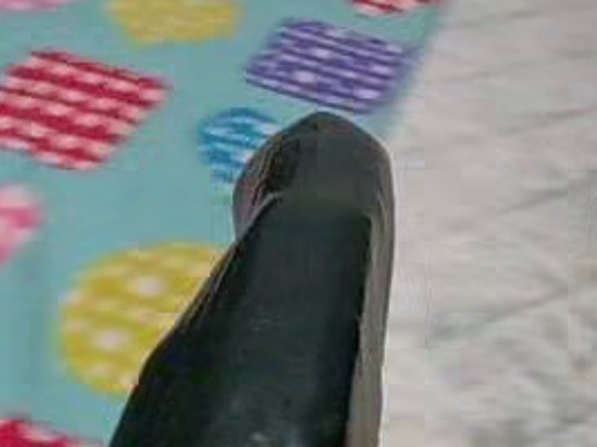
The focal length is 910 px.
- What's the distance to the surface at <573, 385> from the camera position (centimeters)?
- It's about 57.1 centimeters away.
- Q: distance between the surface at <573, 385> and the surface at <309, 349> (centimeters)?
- 54.4 centimeters or so.
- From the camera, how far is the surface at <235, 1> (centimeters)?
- Estimated at 89.5 centimeters.
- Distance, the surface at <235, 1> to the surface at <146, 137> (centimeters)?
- About 23.3 centimeters apart.
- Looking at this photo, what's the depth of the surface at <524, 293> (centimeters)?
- The surface at <524, 293> sits about 63.1 centimeters away.
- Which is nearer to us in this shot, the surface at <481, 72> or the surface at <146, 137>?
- The surface at <146, 137> sits closer.
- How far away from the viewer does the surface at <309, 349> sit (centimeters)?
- It's 6.3 centimeters away.
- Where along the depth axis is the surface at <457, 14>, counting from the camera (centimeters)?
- Somewhere near 92.9 centimeters.
